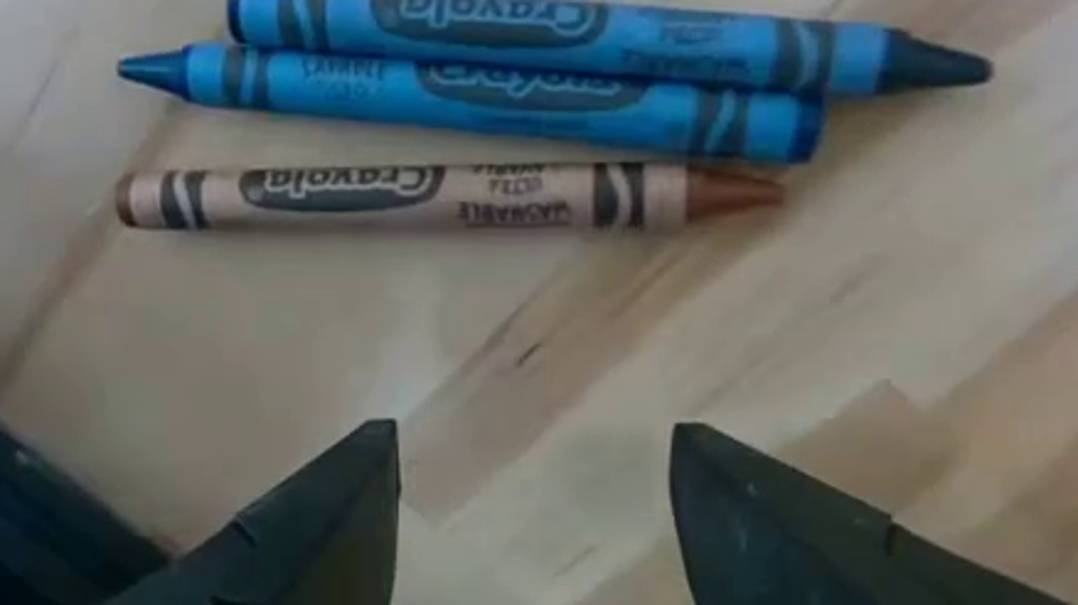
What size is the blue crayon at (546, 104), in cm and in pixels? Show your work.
True span ≈ 9.0 cm
Edge pixels: (127, 61), (817, 133)
Span in the image = √((817 - 127)² + (133 - 61)²) = 694 px
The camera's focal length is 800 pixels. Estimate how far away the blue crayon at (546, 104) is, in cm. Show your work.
Distance = focal length × true span / span in the image = 800 × 9.0 / 694 = 10.4 cm
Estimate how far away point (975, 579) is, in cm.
6.5
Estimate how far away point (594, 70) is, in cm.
9.8
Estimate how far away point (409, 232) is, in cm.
11.4
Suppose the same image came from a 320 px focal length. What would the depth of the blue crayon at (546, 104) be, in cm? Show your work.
Distance = focal length × true span / span in the image = 320 × 9.0 / 694 = 4.1 cm
